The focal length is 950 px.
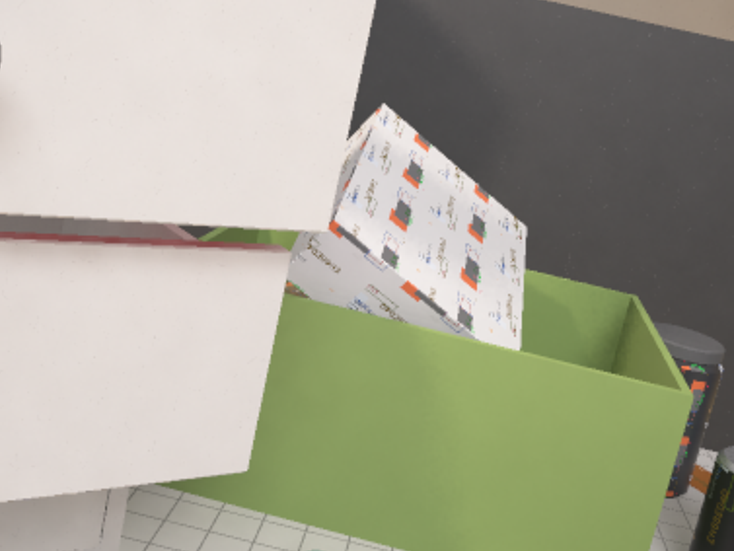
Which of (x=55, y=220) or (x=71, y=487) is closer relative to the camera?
(x=71, y=487)

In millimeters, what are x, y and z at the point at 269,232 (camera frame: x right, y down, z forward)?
(-101, -45, 992)

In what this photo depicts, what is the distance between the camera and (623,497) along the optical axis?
0.691 metres

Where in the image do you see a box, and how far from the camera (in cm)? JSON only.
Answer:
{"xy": [415, 240], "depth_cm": 73.2}

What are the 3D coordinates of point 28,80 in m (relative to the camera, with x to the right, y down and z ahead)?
(-0.118, -0.068, 0.331)

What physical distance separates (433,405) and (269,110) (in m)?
0.359

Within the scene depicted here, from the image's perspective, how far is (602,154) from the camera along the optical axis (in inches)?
52.66

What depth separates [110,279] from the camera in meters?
0.401

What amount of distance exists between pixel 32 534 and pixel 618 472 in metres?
0.395

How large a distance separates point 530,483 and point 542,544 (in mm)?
47

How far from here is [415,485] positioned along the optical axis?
71.2 cm

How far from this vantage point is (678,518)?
878 mm

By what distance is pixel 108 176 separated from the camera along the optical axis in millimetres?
359

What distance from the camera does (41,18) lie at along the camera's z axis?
327 millimetres

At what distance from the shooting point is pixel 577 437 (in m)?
0.686
